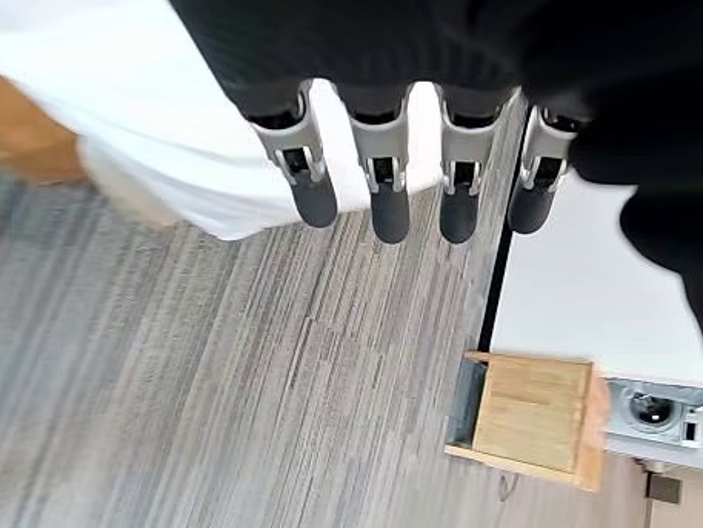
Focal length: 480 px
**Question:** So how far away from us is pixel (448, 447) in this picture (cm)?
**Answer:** 134.1 centimetres

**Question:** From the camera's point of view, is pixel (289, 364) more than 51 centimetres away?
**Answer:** Yes

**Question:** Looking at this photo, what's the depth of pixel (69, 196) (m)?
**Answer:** 0.644 metres

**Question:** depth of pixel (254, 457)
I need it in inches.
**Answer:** 33.3 inches

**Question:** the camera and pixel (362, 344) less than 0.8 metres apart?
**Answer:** No

